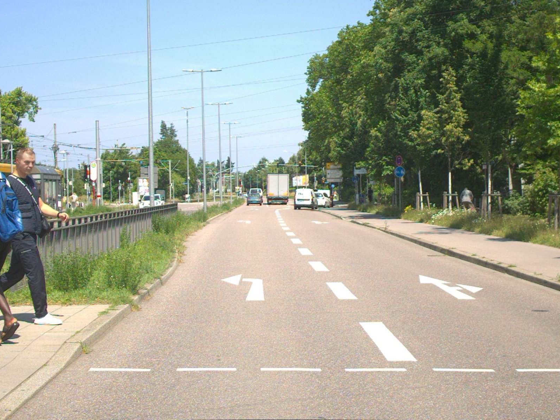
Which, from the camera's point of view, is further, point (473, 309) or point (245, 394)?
point (473, 309)

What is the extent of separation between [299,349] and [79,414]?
3.59m

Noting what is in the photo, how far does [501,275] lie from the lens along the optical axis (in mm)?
21226

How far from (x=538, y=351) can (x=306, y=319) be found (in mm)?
3433

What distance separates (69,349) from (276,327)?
307 cm

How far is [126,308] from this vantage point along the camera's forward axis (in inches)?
557

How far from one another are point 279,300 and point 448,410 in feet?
26.7

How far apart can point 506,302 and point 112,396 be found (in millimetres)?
8477

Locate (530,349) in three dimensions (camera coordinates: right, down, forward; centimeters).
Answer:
(238, 131, 1140)

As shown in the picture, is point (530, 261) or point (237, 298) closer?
point (237, 298)

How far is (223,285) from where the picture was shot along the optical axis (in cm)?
1876

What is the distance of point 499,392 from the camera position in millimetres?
9007

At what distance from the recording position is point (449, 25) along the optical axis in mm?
59593

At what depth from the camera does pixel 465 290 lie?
1813cm

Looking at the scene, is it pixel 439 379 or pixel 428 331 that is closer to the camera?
pixel 439 379

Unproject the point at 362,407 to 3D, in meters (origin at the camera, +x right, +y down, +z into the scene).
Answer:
(0.57, 1.35, 8.23)

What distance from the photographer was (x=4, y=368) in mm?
9716

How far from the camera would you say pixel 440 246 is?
31.9 m

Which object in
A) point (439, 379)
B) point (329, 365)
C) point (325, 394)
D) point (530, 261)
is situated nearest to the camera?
point (325, 394)

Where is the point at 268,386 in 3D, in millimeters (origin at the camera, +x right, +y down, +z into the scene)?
(-85, 1333, 9127)

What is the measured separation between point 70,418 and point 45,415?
0.20 metres

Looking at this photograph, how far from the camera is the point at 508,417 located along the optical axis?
26.3 ft

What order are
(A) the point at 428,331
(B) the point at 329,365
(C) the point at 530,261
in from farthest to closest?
(C) the point at 530,261
(A) the point at 428,331
(B) the point at 329,365
